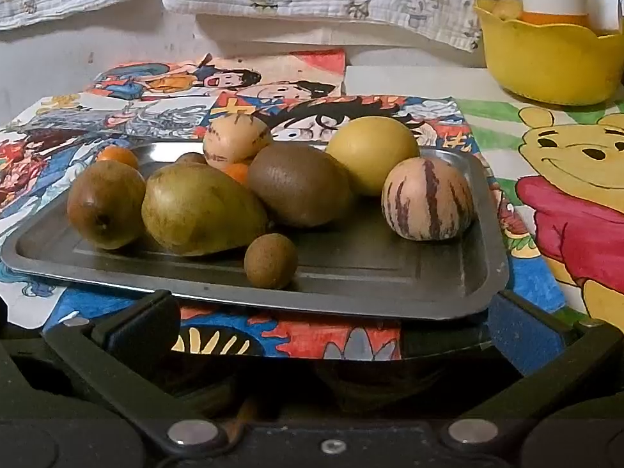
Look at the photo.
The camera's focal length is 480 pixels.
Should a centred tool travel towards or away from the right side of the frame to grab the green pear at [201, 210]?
away from
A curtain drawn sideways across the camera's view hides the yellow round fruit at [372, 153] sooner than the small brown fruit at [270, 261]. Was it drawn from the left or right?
right
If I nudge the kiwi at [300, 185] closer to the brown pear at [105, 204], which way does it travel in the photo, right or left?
left
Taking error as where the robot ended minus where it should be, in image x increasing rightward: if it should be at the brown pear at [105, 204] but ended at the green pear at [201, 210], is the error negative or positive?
positive
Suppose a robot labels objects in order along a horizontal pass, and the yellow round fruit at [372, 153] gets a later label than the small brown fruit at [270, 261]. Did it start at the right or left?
left
